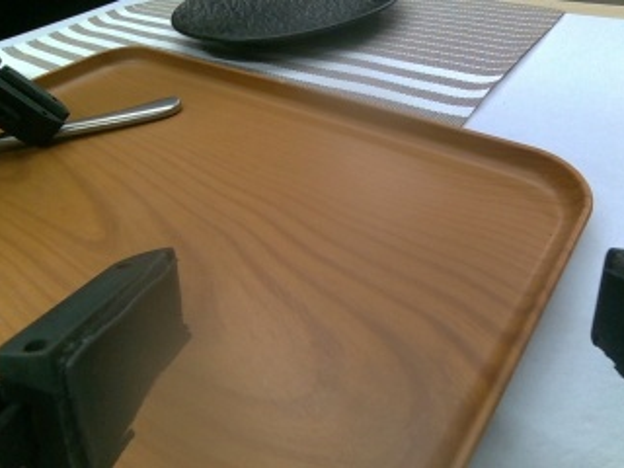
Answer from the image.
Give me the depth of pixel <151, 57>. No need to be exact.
0.35 meters.

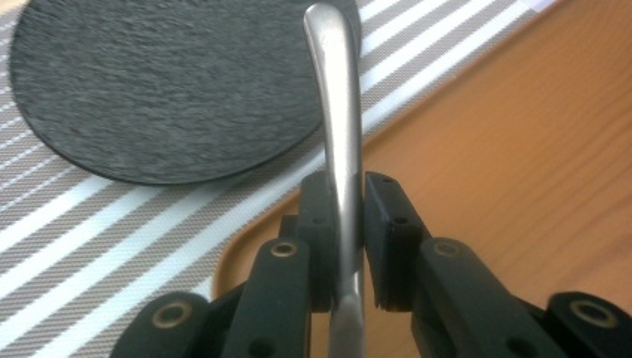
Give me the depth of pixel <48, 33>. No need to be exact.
0.20 meters.

